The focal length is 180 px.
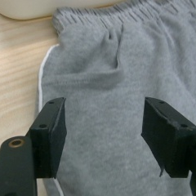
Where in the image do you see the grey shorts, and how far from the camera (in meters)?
(146, 69), 0.188 meters

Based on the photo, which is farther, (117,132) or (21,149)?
(117,132)

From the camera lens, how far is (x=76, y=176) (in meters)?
0.130

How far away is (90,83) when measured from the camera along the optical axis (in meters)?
0.160

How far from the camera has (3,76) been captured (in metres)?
0.158

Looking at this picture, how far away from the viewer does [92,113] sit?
0.157m

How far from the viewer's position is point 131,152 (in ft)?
0.482

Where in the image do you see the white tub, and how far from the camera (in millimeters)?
(24, 8), 178 millimeters

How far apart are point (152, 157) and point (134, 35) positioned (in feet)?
0.427

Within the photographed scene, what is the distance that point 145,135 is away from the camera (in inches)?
3.85

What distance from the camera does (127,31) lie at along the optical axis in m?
0.200

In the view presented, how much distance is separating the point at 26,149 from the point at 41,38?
155mm

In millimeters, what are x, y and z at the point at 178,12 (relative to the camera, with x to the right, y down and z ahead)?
(104, -111, 234)

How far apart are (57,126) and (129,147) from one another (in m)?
0.088

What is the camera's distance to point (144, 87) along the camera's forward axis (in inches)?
7.08

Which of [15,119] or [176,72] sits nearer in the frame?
[15,119]

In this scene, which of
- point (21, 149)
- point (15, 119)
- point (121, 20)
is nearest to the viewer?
point (21, 149)

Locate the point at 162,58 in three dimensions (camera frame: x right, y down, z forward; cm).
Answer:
(6.9, -4.2, 19.2)

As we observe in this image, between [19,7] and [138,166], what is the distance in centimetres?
18.8
